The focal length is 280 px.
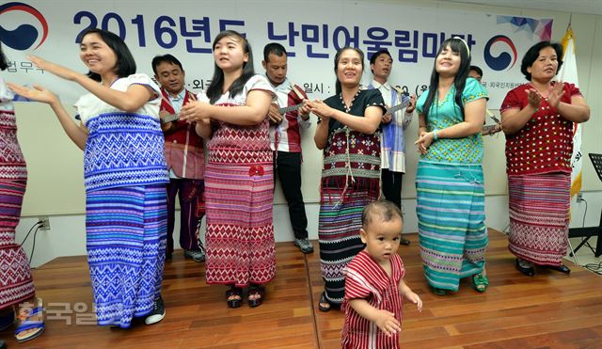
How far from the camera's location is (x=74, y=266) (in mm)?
2396

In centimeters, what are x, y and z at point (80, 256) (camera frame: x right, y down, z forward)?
(-208, 77, 264)

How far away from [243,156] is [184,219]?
3.96 feet

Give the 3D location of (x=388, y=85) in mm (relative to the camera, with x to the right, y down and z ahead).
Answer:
(848, -862, 2705)

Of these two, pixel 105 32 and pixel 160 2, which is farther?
pixel 160 2

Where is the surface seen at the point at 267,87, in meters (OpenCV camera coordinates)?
(-0.18, -0.46, 1.50)

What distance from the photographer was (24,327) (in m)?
1.44

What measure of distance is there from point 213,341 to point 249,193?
0.75 m

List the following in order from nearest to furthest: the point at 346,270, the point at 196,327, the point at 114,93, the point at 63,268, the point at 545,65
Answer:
the point at 346,270, the point at 114,93, the point at 196,327, the point at 545,65, the point at 63,268

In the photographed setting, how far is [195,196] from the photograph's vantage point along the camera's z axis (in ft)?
7.77

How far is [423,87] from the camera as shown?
2883mm

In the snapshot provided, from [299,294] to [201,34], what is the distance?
2.35 metres

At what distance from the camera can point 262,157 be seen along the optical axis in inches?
61.4

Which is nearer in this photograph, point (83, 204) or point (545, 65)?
point (545, 65)

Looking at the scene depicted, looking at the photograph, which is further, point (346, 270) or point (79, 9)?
point (79, 9)

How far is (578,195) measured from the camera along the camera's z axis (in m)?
3.33

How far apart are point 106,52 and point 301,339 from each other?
166 centimetres

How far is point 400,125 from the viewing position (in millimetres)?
2633

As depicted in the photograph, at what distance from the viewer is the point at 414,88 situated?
2879mm

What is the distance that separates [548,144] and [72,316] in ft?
10.5

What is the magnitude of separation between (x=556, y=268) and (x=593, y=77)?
2542 millimetres

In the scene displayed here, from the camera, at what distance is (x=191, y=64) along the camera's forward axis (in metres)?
2.57

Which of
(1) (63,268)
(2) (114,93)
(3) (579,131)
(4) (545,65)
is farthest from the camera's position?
(3) (579,131)
